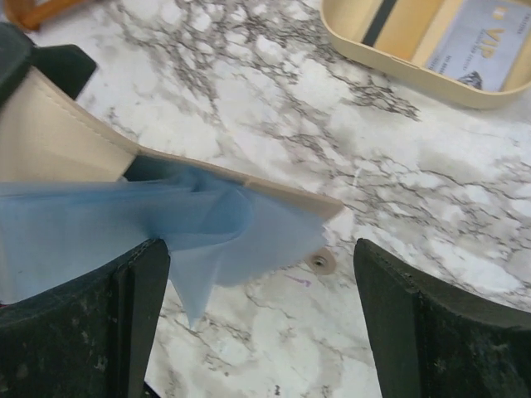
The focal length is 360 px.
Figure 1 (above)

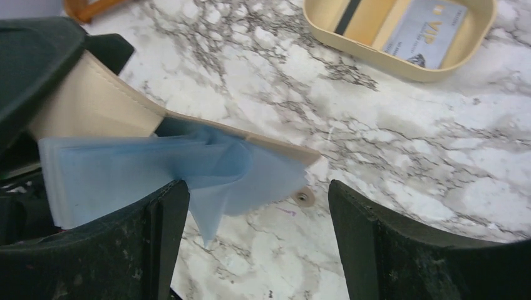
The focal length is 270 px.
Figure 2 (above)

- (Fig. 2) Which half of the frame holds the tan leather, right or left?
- Left.
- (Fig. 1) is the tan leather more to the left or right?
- Left.
